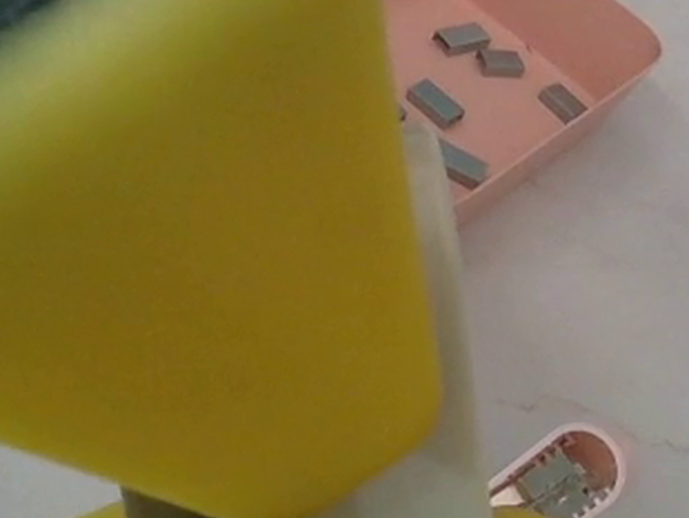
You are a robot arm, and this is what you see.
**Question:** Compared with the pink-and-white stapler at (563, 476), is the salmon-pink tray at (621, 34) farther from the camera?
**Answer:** Yes.

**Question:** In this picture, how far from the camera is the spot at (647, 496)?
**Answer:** The depth of the spot at (647, 496) is 29.0 cm.

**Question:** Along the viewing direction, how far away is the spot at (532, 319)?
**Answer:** From the look of it, the spot at (532, 319) is 32.3 cm from the camera.

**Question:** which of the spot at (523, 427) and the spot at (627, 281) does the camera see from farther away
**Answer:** Between the spot at (523, 427) and the spot at (627, 281), the greater distance from the camera belongs to the spot at (627, 281).

